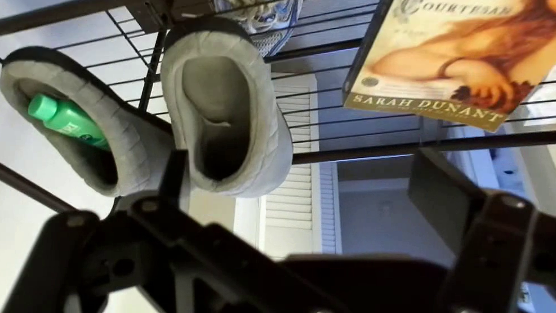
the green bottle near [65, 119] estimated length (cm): 6.9
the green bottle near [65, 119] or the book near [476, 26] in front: book
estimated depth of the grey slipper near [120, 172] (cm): 40.4
